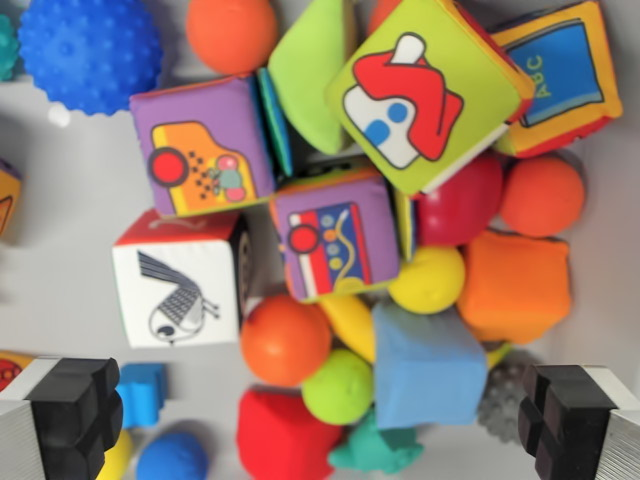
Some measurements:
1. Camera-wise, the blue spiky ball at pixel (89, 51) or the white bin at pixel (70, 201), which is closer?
The blue spiky ball.
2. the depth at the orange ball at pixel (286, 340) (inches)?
14.8 in.
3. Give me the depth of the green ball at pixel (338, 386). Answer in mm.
407 mm.
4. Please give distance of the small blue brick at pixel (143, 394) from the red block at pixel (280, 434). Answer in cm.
11.7 cm.
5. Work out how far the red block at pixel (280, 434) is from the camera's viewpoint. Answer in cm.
42.5 cm.
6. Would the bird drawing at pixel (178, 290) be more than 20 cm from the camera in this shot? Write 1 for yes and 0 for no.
1
